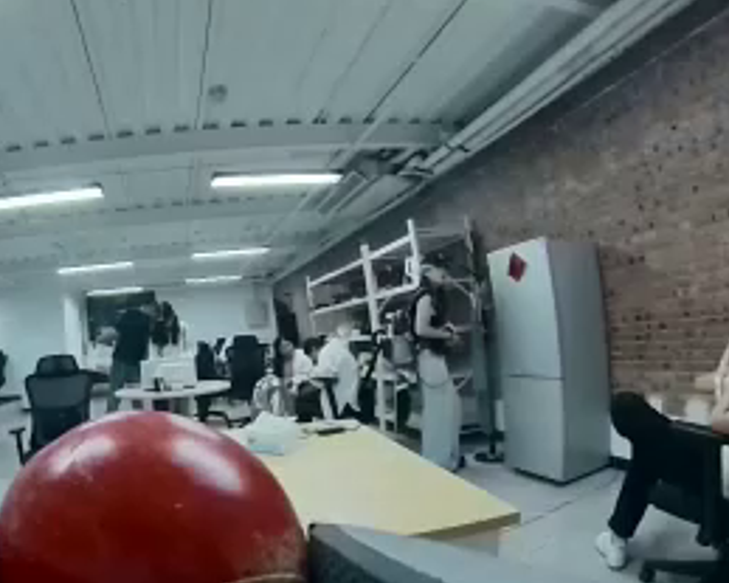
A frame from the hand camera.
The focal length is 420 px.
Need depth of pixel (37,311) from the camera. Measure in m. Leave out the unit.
4.057

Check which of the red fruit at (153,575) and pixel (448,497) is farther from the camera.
pixel (448,497)

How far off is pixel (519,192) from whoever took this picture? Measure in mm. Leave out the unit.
3679

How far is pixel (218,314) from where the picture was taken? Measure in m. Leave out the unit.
5.650

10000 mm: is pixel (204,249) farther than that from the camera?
No

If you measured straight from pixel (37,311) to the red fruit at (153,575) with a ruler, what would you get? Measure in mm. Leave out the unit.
5507

